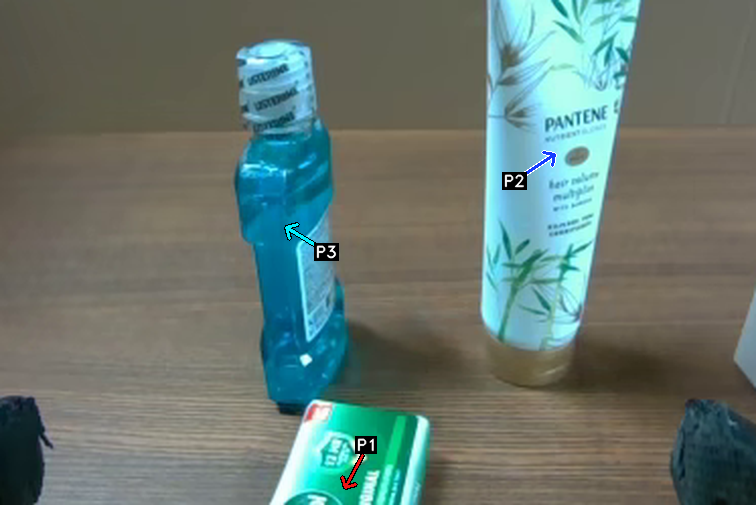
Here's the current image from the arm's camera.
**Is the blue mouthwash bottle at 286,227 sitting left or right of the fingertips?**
Left

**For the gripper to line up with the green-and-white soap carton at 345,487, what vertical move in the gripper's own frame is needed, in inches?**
Down by 5.7 inches

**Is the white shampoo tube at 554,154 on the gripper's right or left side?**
Right

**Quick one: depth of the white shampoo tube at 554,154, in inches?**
~11.0 inches

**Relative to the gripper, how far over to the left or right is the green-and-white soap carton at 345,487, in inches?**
Left by 0.2 inches

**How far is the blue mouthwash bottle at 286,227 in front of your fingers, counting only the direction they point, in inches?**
~6.8 inches

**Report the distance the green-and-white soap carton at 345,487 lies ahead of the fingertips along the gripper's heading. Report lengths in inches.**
~4.4 inches

